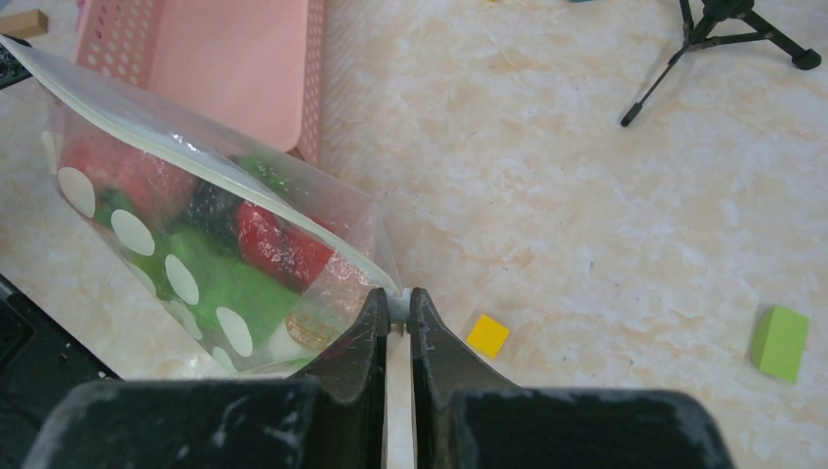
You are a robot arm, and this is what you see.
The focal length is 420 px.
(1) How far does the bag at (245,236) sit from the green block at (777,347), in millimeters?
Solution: Just about 383mm.
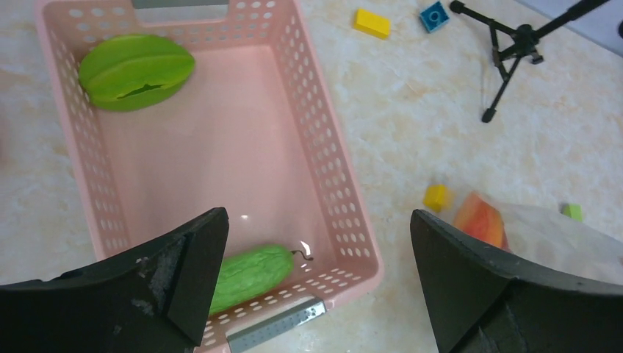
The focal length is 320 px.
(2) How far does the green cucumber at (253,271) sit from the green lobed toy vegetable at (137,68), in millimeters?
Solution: Just about 206mm.
